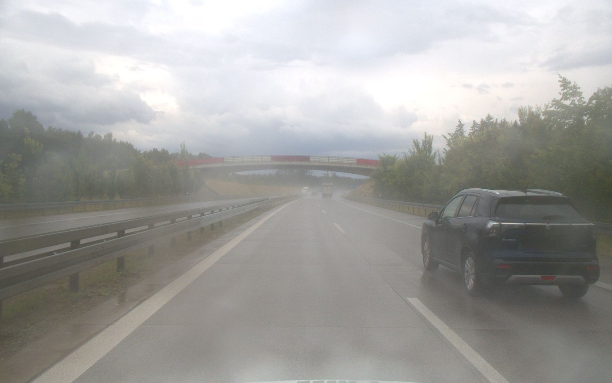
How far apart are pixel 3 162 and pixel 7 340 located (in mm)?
32053

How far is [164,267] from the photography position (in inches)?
414

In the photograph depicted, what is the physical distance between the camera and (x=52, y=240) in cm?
661

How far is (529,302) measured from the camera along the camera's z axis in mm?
5767

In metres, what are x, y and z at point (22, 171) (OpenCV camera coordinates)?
(-19.02, -1.26, 34.98)

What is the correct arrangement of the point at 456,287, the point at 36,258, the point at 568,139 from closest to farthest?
the point at 36,258 < the point at 456,287 < the point at 568,139

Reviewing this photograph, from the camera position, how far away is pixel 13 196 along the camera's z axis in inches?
1373

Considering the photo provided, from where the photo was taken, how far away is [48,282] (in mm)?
5463

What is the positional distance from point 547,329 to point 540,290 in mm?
398

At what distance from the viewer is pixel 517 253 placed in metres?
5.84

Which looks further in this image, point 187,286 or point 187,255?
point 187,255

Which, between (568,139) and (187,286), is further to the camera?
(568,139)

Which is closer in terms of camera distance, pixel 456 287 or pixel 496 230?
pixel 496 230

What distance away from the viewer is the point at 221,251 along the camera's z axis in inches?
512

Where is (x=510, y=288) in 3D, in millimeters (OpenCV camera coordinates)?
(2310, 1042, 5829)

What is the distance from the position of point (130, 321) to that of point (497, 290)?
4194 millimetres

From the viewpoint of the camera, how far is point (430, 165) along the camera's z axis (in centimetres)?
4836

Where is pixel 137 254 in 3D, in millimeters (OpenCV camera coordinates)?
(-4171, 1472, 12866)

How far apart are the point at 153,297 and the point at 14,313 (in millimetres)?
1704

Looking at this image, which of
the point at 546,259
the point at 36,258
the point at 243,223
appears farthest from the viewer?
the point at 243,223

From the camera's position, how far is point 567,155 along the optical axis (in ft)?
67.3

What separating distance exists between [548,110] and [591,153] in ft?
7.82

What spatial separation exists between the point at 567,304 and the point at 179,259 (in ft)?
27.4
